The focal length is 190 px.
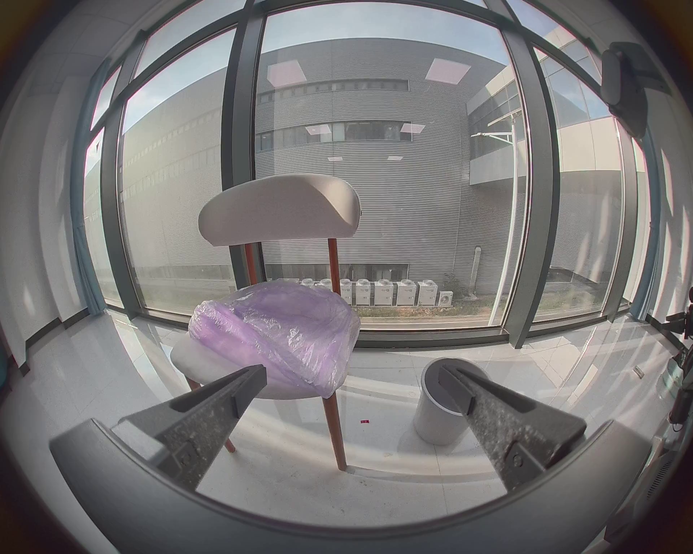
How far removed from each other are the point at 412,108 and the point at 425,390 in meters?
1.056

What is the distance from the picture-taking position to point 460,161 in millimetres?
688

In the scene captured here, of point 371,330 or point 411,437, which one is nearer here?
point 411,437

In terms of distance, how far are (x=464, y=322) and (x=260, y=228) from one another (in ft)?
3.609

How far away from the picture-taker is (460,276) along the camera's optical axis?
876 mm

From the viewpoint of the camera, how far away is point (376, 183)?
2.474 feet

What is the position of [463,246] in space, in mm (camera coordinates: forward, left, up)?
(824, -558, 149)

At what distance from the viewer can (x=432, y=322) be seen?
38.24 inches

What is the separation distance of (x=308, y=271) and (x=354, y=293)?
252mm

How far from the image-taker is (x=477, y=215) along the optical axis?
2.519 feet

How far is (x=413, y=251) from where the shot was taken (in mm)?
849

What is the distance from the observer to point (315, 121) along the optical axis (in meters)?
0.666

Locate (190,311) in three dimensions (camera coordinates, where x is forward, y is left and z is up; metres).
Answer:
(1.048, 1.081, -0.237)

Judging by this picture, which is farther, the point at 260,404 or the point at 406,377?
the point at 406,377

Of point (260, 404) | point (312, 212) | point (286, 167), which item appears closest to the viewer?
point (312, 212)

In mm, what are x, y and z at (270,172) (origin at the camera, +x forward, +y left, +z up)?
(753, 353, 472)

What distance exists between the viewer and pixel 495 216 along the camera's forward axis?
760 mm

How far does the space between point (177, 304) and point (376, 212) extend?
56.37 inches

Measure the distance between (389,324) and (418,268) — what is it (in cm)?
33.5

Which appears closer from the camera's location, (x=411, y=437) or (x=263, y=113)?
(x=411, y=437)

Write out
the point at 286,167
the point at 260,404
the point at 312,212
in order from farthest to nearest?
1. the point at 286,167
2. the point at 260,404
3. the point at 312,212

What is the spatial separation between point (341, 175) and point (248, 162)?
1.387 ft

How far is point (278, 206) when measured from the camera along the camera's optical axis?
482 mm
